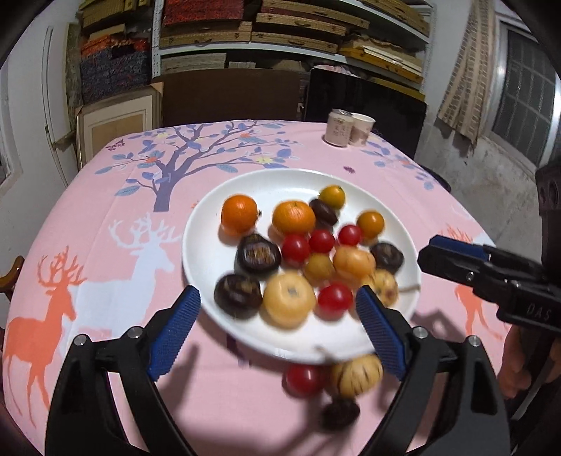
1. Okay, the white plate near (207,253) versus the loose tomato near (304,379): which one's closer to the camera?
The loose tomato, I think.
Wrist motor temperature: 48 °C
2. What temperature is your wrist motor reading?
48 °C.
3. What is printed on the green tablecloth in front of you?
The tablecloth is pink, not green; it has deer and trees on it.
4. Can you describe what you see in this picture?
A white plate of small red, orange, yellow and dark round items sits on a table with a pink printed cloth, with black gripper fingers in front and shelves behind.
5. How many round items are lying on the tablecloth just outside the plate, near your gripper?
There are three round items on the tablecloth outside the plate.
